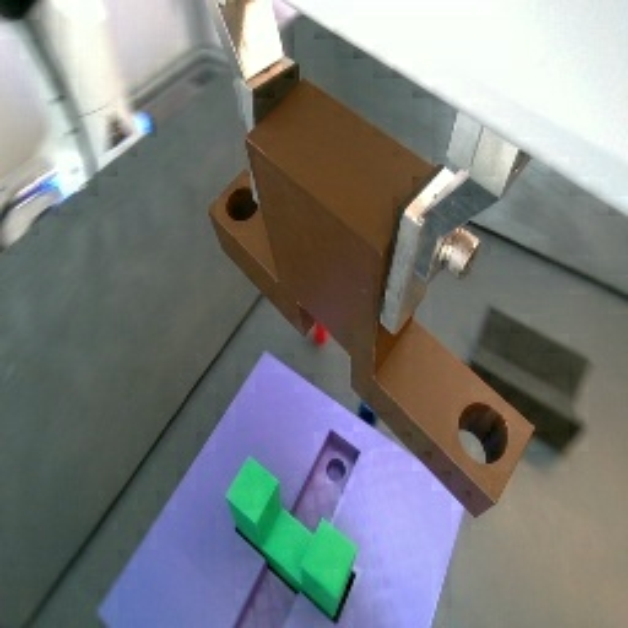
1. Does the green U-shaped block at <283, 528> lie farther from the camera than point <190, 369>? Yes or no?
No.
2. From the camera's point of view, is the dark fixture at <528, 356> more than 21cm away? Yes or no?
Yes.
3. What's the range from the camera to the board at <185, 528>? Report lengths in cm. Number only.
33.8
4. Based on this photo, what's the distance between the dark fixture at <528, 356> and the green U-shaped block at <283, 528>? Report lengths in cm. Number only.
33.6
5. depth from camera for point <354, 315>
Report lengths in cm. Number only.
15.9
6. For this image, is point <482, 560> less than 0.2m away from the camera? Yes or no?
No.
